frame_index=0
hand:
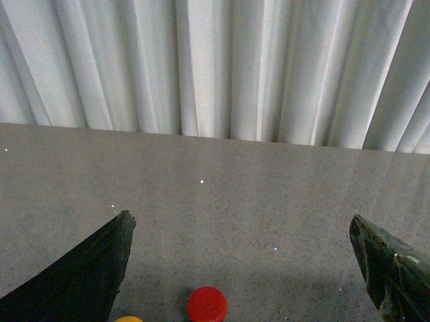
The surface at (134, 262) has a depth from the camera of 37.5 centimeters.
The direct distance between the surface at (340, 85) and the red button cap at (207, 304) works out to 57.8 centimeters.
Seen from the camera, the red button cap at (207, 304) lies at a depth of 25.0 centimeters.
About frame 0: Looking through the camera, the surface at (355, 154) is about 63.6 centimeters away.
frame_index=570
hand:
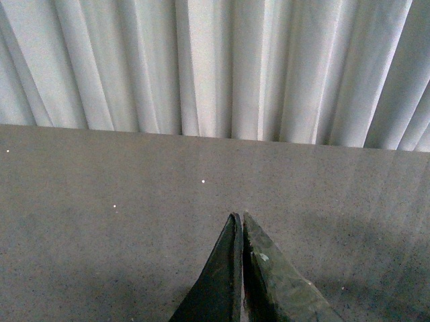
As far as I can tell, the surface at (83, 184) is 53.9 centimeters from the camera.
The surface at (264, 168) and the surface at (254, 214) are 15.7 centimeters apart.
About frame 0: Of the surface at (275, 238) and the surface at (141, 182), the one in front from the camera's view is the surface at (275, 238).
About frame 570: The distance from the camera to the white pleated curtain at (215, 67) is 62.2 centimeters.
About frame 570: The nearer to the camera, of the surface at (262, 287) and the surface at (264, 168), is the surface at (262, 287).
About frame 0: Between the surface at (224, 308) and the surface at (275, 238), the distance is 18.0 centimeters.
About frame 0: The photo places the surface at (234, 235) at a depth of 41.7 centimeters.
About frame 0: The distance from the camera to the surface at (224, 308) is 25.0 centimeters.
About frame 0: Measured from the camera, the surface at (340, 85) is 62.6 centimeters away.
